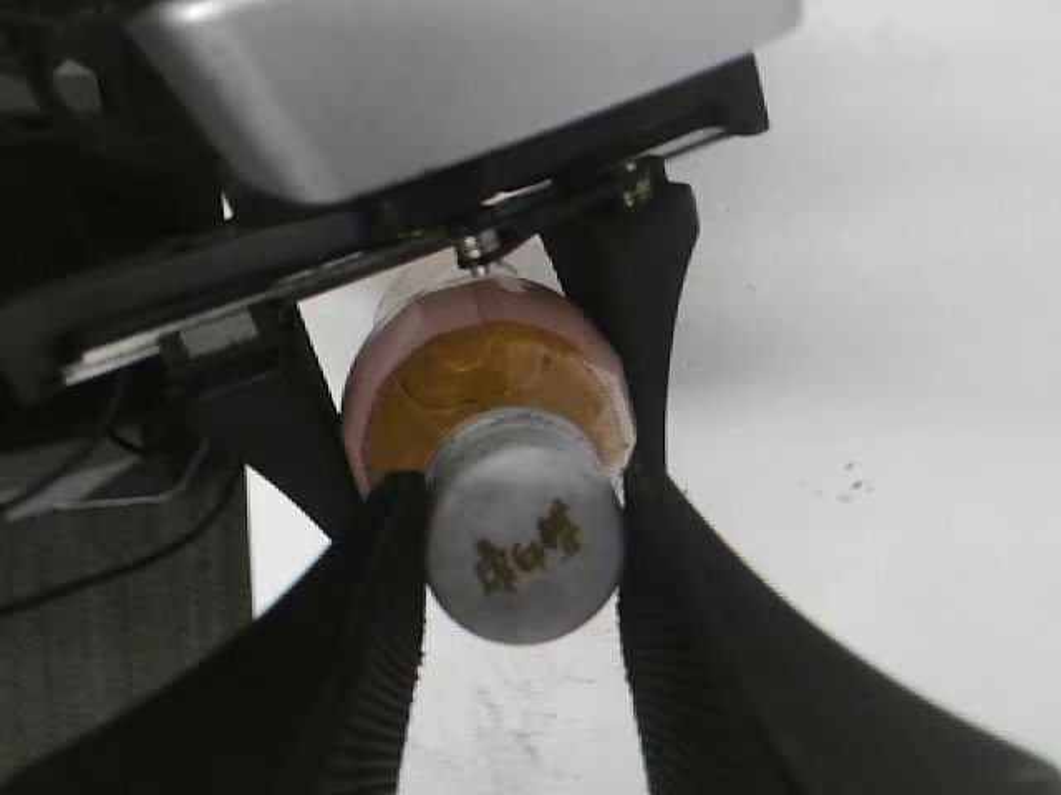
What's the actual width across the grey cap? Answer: 2.5 cm.
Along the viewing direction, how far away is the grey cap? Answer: 10.6 cm.
